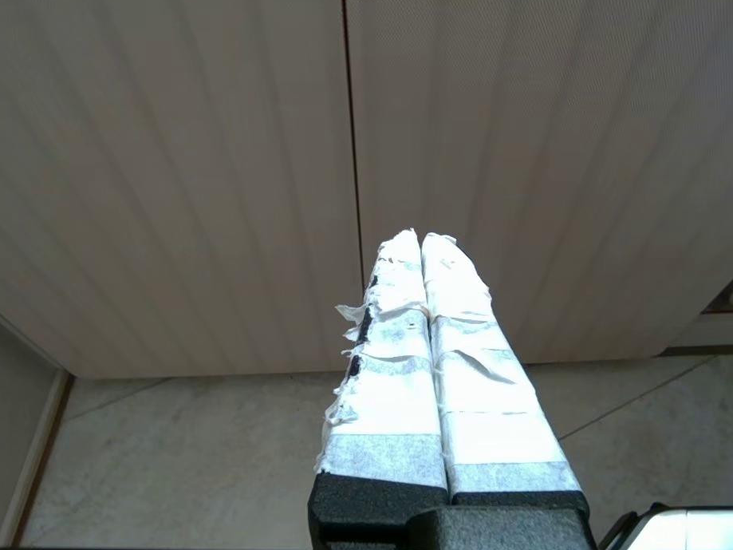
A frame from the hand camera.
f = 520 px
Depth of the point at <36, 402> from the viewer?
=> 0.716 m
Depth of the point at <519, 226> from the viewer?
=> 0.489 m
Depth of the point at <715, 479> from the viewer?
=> 0.685 m
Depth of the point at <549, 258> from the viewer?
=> 0.532 m
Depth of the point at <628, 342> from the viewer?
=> 0.696 m
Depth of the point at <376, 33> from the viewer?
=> 0.327 m
